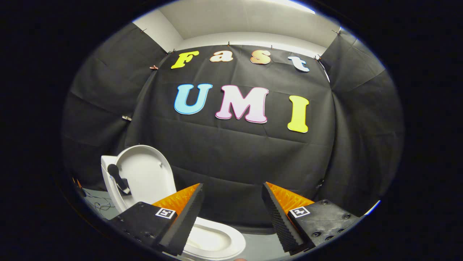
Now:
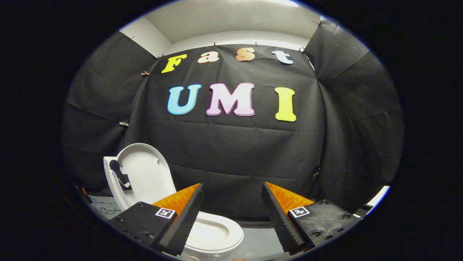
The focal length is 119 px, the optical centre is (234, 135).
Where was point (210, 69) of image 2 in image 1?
[223, 69]
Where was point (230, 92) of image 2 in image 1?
[243, 96]
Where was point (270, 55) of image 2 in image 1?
[285, 60]
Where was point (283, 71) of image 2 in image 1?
[298, 79]
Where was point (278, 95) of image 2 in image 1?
[292, 104]
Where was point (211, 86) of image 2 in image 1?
[223, 87]
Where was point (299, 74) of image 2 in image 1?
[314, 83]
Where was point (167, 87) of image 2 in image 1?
[175, 84]
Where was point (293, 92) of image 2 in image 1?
[307, 102]
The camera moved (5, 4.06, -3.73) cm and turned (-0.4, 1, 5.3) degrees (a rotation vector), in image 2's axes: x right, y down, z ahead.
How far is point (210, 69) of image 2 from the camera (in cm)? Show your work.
In image 1: (223, 69)
Lens distortion: too large to triangulate
Estimated depth ~ 94.6 cm
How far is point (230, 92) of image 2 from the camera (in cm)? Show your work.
In image 1: (243, 96)
Lens distortion: too large to triangulate
Estimated depth ~ 86.5 cm
